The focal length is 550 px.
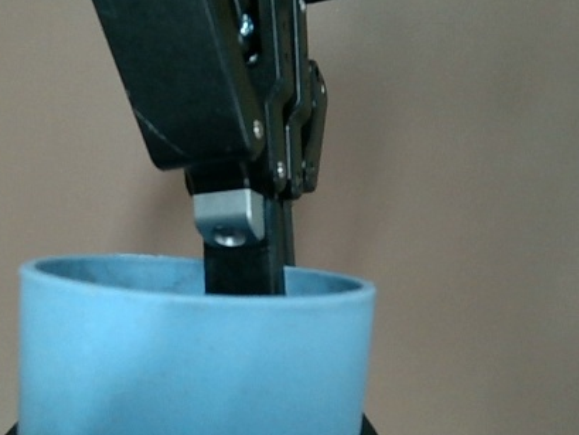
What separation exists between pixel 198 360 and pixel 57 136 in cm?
43.8

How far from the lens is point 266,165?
145 mm

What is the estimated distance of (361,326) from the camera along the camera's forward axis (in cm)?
10.7

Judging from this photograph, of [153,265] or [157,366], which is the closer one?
[157,366]

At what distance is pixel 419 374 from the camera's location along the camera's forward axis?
48.5 cm

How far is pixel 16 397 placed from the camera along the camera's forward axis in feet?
1.477

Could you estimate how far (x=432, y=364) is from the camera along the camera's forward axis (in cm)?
48.7

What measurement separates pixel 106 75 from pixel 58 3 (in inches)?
3.18

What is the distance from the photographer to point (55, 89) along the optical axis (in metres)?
0.472

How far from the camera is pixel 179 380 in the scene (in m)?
0.087

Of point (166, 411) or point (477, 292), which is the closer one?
point (166, 411)

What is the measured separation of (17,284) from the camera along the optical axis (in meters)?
0.457

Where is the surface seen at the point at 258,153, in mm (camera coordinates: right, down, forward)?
(-8, -16, 140)

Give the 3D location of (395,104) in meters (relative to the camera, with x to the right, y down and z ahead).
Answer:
(0.093, -0.101, 0.501)

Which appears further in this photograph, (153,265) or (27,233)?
(27,233)

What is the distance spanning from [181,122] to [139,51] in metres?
0.020

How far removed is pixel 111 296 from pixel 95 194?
0.410 m

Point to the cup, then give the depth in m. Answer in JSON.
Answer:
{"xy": [193, 424], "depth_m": 0.088}
